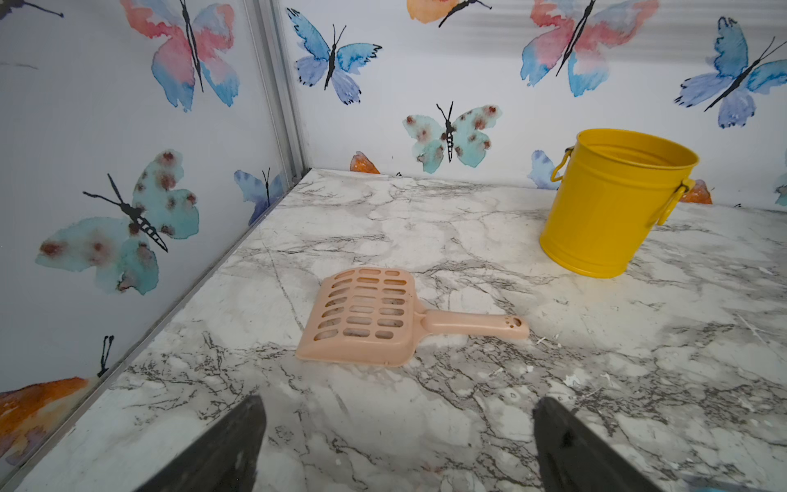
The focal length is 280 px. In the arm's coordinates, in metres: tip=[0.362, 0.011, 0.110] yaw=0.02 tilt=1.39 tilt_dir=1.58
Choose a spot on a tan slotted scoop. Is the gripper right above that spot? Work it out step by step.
Tan slotted scoop: pixel (362, 315)
Spot straight below the gripper: below the picture
Gap right in the picture: about -0.027 m
Gap up in the picture: about 0.103 m
Picture right, in the arm's axes = (cos(yaw), sin(yaw)) = (cos(0.02), sin(0.02)) = (1.000, 0.020)
Picture up, in the arm's axes = (-sin(yaw), cos(yaw)) = (-0.020, 1.000)
Move = gap right * picture right + gap up * picture up = -0.027 * (1.000, 0.020) + 0.103 * (-0.020, 1.000) = (-0.029, 0.102) m
Target = tip + move = (0.362, 0.011) + (-0.029, 0.102) = (0.333, 0.113) m
Distance to move = sqrt((-0.029)^2 + 0.102^2) = 0.106 m
Lined up (within 0.02 m)? 0.106 >= 0.02, so no
